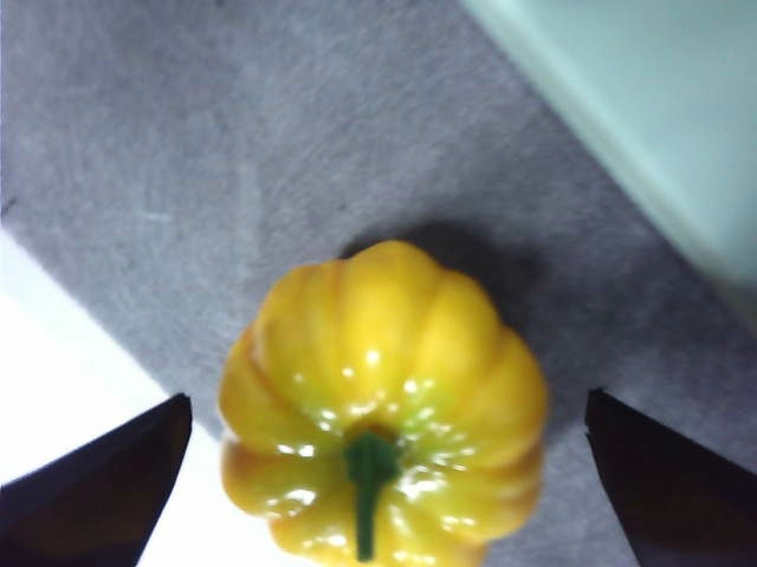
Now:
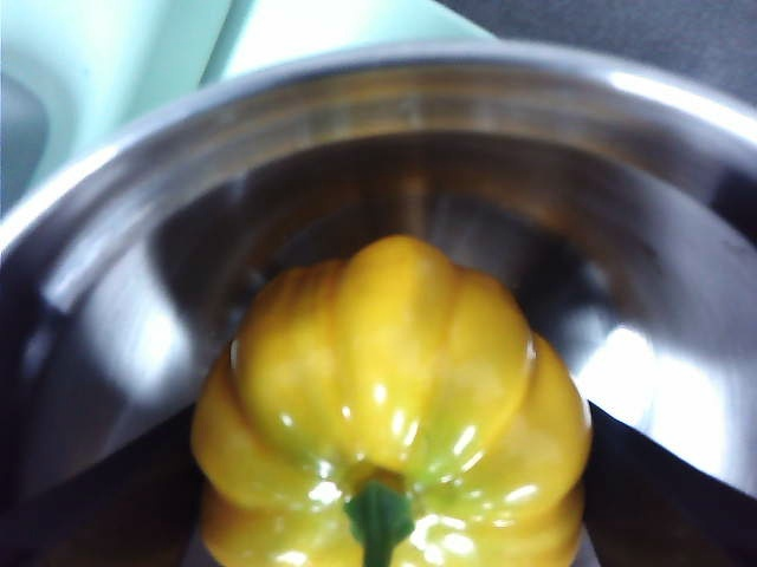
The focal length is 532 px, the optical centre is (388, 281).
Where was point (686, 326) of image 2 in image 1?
out of view
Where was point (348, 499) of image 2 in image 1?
moved
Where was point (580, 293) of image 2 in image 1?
out of view
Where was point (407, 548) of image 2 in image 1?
moved
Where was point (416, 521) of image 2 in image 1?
moved
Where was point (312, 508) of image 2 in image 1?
moved
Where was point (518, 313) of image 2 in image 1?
moved
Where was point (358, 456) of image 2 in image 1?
moved
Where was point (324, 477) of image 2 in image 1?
moved
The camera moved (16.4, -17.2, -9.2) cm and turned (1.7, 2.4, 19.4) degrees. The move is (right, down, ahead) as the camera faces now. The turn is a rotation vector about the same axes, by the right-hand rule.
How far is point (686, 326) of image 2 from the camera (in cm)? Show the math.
Match in image 1: out of view, so can't triangulate
Depth by eye ≈ 13.9 cm
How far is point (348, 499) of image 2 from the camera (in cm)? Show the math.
Match in image 1: it moved, so can't triangulate
Depth by eye ≈ 8.7 cm
